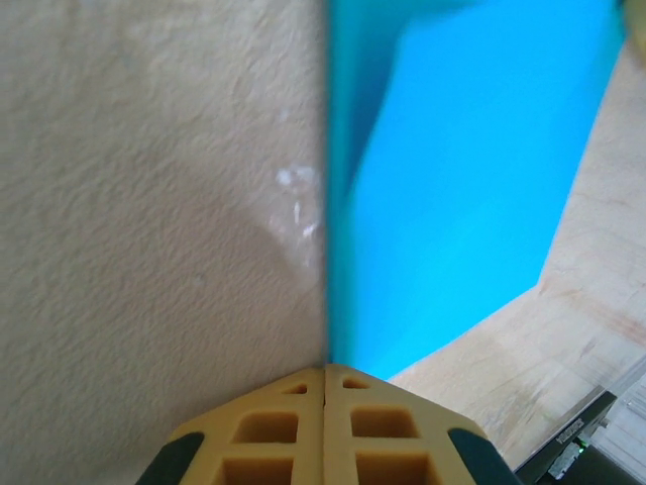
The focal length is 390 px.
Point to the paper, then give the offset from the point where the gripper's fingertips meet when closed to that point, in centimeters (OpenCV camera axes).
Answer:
[453,182], offset (3.0, -4.7, -0.5)

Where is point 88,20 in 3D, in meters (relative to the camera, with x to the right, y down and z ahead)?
(-0.024, -0.023, 0.041)

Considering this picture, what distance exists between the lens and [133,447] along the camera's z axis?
71mm

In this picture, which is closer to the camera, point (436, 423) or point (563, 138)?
point (436, 423)

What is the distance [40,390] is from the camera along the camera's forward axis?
0.06m

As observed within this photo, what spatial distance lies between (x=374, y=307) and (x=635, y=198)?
0.501 feet

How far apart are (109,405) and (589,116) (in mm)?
138

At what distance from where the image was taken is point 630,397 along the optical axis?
1.830ft

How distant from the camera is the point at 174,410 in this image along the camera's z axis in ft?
0.24

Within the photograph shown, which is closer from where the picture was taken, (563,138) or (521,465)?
(563,138)

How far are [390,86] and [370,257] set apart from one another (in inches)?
1.35

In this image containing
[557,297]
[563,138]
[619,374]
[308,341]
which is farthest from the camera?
[619,374]

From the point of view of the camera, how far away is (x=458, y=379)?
14.8 cm

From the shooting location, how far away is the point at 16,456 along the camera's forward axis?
5.9 centimetres

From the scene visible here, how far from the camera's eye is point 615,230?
6.92 inches

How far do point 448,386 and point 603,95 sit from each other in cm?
10.7

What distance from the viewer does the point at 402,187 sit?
0.261 ft

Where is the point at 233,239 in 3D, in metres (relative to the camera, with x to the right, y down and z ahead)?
(-0.014, 0.000, 0.063)
